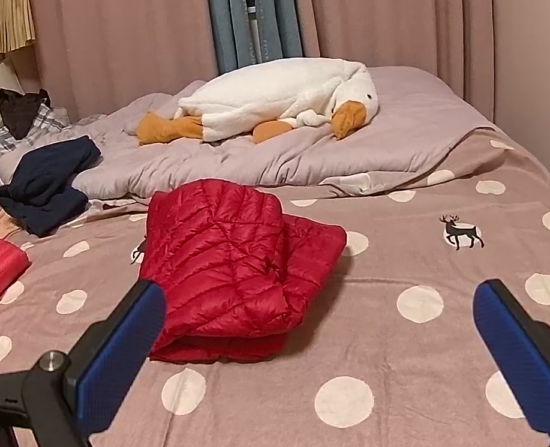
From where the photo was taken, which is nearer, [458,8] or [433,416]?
[433,416]

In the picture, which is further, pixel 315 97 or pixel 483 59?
pixel 483 59

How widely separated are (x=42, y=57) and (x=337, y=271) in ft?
5.749

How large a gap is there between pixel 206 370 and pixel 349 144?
0.594 metres

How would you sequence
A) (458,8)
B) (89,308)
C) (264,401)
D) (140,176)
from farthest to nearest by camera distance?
(458,8), (140,176), (89,308), (264,401)

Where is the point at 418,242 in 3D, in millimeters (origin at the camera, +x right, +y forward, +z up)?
(225, 553, -33)

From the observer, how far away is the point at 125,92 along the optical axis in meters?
1.522

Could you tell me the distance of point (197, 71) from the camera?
1.443 metres

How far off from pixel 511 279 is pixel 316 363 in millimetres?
289

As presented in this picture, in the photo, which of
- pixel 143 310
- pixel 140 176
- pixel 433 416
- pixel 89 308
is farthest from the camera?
pixel 140 176

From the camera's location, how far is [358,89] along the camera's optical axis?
91.8 cm

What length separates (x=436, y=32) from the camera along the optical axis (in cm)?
122.6

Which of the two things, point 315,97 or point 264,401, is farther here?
point 315,97

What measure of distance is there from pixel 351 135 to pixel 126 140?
74.0 cm

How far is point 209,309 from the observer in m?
0.395

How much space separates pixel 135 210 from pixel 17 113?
927mm

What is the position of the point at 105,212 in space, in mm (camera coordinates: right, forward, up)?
(-405, 812, 17)

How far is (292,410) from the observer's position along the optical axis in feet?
1.175

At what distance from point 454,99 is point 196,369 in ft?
3.346

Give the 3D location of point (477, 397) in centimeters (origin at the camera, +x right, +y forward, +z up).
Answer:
(20.2, 31.4, -19.1)

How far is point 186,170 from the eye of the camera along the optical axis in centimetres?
80.1

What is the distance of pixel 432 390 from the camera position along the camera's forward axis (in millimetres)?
338

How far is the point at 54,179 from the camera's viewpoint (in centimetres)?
85.9
